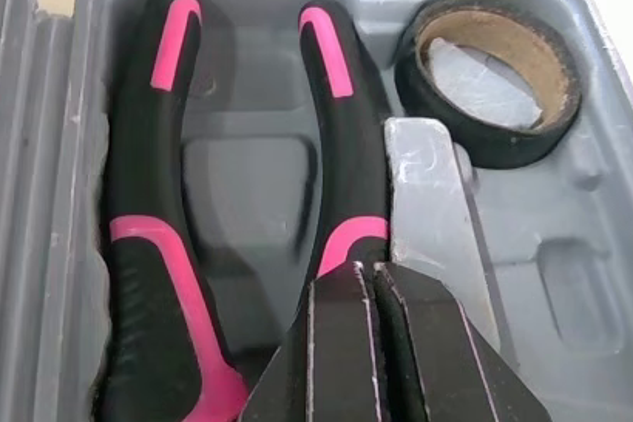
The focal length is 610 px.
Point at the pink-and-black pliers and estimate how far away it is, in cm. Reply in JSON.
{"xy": [155, 296], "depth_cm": 9.6}
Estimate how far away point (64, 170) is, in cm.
10.0
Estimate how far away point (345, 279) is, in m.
0.09
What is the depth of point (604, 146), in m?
0.12
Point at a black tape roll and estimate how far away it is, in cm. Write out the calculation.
Location: (490, 84)
Edges: (414, 20), (562, 134)
Size in the image = sqrt((562 - 414)**2 + (134 - 20)**2) = 187 px
Real size ~ 3.9 cm
Distance from the camera = focal length * real size / size in the image = 610 * 3.9 / 187 = 12.7 cm
